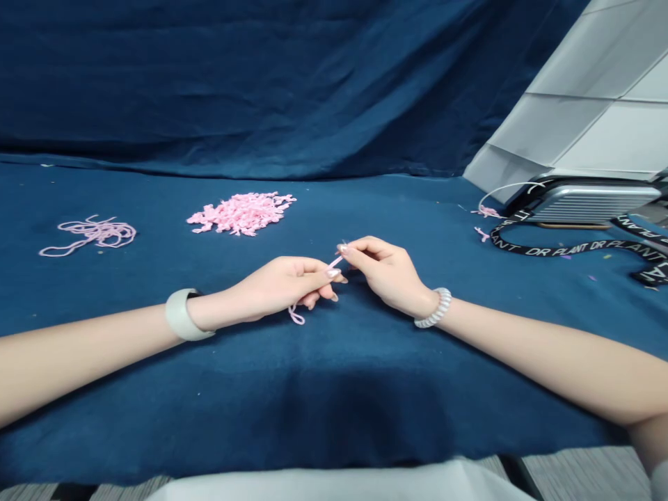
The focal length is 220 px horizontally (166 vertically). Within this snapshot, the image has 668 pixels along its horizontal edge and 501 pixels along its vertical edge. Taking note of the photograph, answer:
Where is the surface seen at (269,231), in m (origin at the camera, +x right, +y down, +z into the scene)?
(-0.112, -0.044, 0.377)

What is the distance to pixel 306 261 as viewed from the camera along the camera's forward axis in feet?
0.762

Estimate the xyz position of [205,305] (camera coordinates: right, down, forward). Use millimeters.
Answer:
(-107, 61, 181)

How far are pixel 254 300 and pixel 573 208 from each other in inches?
23.19

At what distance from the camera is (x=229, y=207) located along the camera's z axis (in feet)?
1.284

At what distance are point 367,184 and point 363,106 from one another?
0.214 m

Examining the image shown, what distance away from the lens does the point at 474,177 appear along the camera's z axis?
64.7 cm

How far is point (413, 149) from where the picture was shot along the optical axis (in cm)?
58.5

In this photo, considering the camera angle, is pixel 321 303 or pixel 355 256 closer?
pixel 355 256

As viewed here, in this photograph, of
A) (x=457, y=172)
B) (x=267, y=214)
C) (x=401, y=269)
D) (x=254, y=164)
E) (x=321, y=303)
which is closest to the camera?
(x=401, y=269)

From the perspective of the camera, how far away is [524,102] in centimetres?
46.5

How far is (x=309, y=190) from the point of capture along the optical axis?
0.524m

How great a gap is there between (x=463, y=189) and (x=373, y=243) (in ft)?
1.763

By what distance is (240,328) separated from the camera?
0.225m

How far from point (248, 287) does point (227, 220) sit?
0.232 metres

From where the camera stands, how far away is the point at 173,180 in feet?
1.748

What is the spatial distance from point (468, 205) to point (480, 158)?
226 millimetres

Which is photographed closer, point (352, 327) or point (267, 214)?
point (352, 327)

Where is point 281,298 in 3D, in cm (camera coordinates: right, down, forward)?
(-4.7, 5.8, 19.6)

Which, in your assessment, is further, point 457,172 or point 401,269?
point 457,172

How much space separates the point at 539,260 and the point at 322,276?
38.9 cm

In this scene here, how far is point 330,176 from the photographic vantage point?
1.913 ft

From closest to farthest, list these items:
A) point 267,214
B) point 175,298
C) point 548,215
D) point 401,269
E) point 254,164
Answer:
point 175,298 → point 401,269 → point 267,214 → point 548,215 → point 254,164
